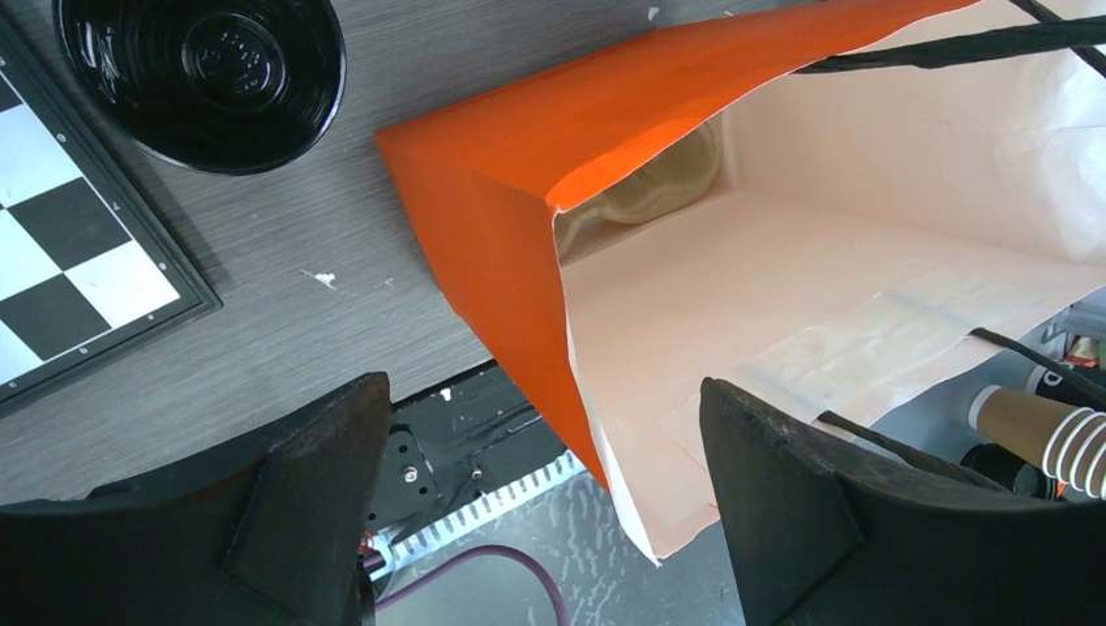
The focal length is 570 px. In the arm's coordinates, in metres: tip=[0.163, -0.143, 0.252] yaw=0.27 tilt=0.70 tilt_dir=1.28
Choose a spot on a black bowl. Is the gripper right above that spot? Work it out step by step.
Black bowl: at (213, 74)
Where the gripper would land: (394, 243)
Gap right in the image ≈ -0.086 m
Gap up in the image ≈ 0.093 m
Image right, in the arm's axes = (cos(yaw), sin(yaw)) = (cos(0.27), sin(0.27)) = (0.964, 0.267)
Image up, in the arm's axes = (-sin(yaw), cos(yaw)) = (-0.267, 0.964)
Move = gap right * image right + gap up * image up = -0.086 * (0.964, 0.267) + 0.093 * (-0.267, 0.964) = (-0.108, 0.067) m
Goal = tip + move = (0.163, -0.143) + (-0.108, 0.067) = (0.055, -0.076) m
Length of the move = sqrt((-0.108)^2 + 0.067^2) = 0.127 m
Lined up (within 0.02 m)? 0.127 >= 0.02, so no
